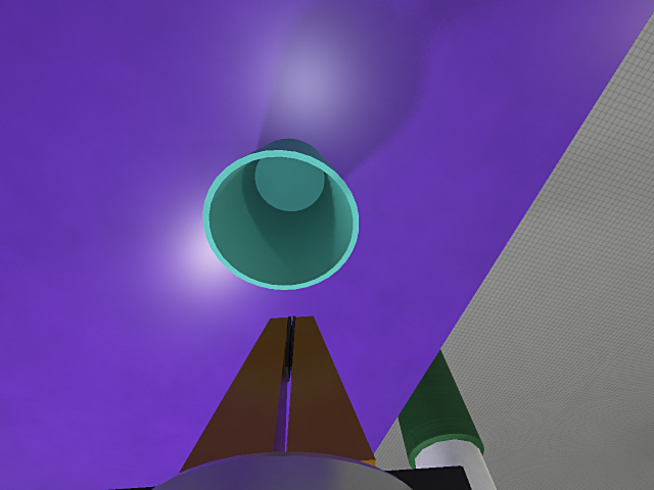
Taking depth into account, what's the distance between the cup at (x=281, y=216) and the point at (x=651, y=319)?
~2.107 m.
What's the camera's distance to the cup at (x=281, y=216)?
~0.239 m.
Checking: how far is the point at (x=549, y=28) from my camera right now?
~0.200 m.
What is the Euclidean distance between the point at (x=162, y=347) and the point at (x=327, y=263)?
~0.217 m.
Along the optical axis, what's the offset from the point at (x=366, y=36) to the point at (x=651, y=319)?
~1.390 m.
